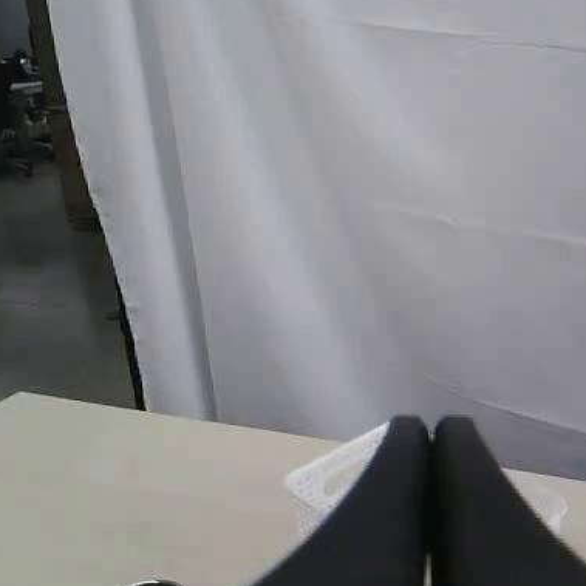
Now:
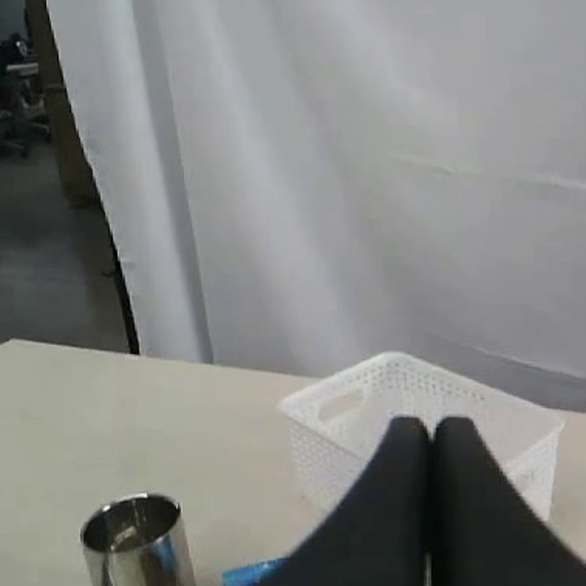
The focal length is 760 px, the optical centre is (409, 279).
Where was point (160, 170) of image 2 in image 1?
[166, 222]
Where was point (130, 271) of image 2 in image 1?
[135, 315]
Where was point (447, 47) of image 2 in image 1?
[451, 108]
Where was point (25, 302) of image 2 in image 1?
[27, 326]
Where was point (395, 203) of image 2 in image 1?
[398, 257]
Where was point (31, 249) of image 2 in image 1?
[33, 271]
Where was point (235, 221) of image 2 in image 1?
[240, 272]
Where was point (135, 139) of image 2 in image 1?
[142, 192]
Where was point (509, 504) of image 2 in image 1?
on the gripper
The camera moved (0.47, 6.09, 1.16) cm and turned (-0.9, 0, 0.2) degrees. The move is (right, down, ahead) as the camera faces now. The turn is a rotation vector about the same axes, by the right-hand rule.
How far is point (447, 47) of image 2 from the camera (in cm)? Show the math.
In image 1: (451, 108)
Lens distortion: small
Without the rotation = (451, 108) rotated by (0.9, 0, -0.2) degrees = (451, 95)
Disparity in y = 95 - 47 = 48 px
Pixels from centre = 95 - 279 = -184 px
Depth = (focal length * move down - pixels from centre * move ahead) / disparity = (760 * 6.09 - (-184) * 1.16) / 48 = (4628.4 - (-213.44)) / 48 = 4841.84 / 48 = 100.9 cm
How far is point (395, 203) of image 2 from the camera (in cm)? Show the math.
In image 1: (398, 257)
Lens distortion: small
Without the rotation = (398, 257) rotated by (0.9, 0, -0.2) degrees = (398, 245)
Disparity in y = 245 - 203 = 42 px
Pixels from centre = 245 - 279 = -34 px
Depth = (focal length * move down - pixels from centre * move ahead) / disparity = (760 * 6.09 - (-34) * 1.16) / 42 = (4628.4 - (-39.44)) / 42 = 4667.84 / 42 = 111.1 cm
